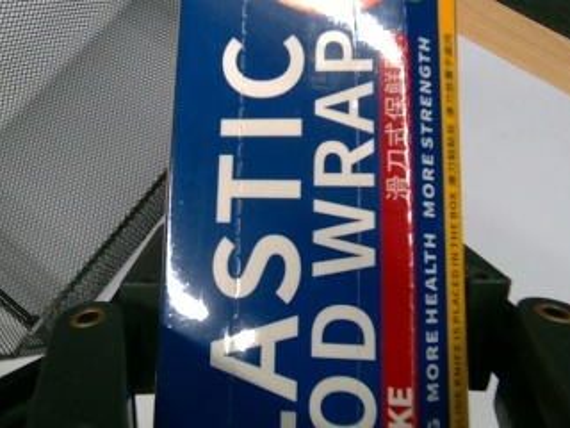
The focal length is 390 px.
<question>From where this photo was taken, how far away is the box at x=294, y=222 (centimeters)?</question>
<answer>Approx. 7.2 cm</answer>
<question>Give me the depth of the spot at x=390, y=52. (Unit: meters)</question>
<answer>Approx. 0.077 m</answer>
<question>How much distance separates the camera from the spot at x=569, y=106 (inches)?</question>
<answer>Approx. 13.2 in</answer>
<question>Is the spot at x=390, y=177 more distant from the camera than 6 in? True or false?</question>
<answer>False</answer>
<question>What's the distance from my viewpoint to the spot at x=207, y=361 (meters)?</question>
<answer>Approx. 0.069 m</answer>
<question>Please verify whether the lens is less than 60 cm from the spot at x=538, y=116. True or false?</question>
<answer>True</answer>
